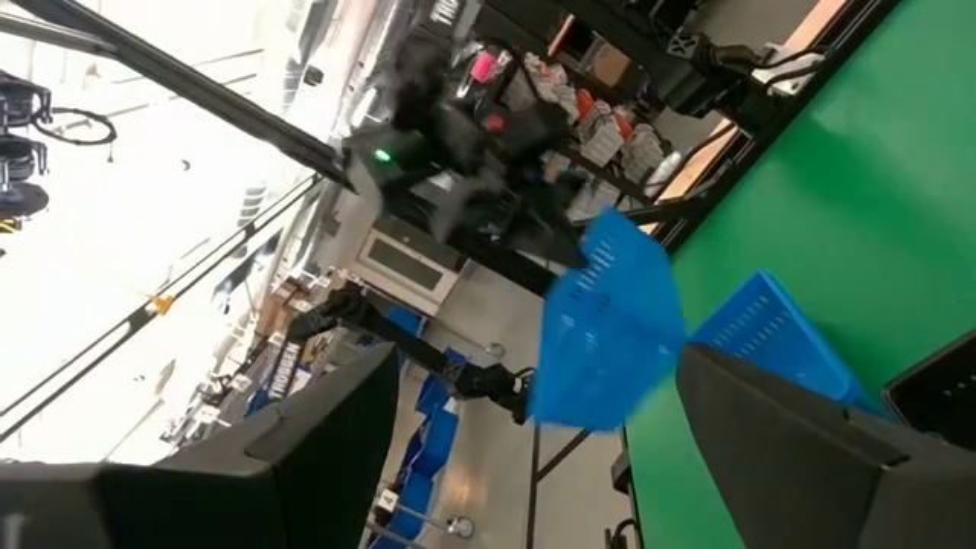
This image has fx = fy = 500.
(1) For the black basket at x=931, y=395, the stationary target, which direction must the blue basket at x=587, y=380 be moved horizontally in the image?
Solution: right
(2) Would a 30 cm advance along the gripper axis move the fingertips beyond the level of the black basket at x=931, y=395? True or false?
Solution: true
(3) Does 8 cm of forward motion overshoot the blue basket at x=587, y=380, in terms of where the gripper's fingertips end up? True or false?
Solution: false
